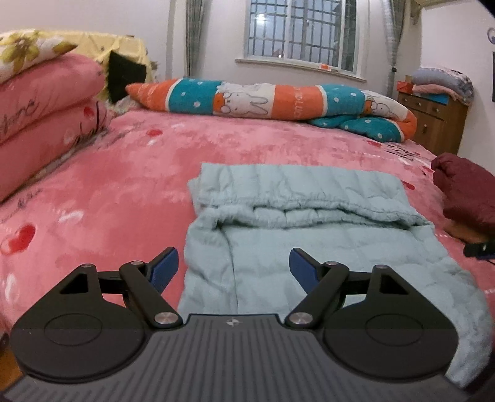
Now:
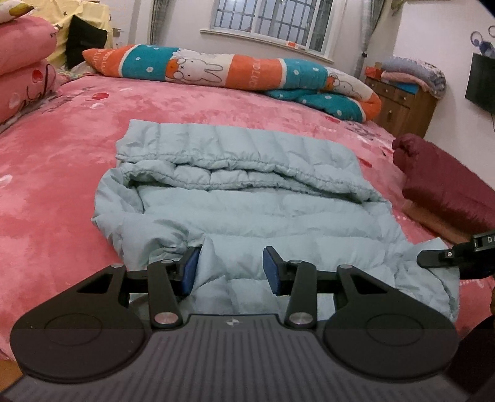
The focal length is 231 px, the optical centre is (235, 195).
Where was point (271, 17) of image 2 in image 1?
[301, 41]
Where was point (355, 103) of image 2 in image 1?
[393, 124]
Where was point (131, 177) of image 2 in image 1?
[218, 222]
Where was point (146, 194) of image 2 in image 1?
[233, 235]
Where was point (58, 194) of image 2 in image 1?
[139, 232]
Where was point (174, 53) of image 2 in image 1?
[218, 87]
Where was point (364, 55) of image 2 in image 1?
[394, 69]
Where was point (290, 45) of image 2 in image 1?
[323, 67]
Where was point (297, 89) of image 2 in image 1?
[338, 116]
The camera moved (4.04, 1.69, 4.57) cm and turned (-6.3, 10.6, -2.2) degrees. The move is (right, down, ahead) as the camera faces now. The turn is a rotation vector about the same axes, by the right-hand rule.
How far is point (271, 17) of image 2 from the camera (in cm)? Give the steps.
In image 1: (301, 41)
Lens distortion: too large to triangulate
Estimated depth ≈ 202.4 cm
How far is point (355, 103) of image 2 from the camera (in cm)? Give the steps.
In image 1: (393, 124)
Lens distortion: too large to triangulate
Estimated depth ≈ 92.5 cm
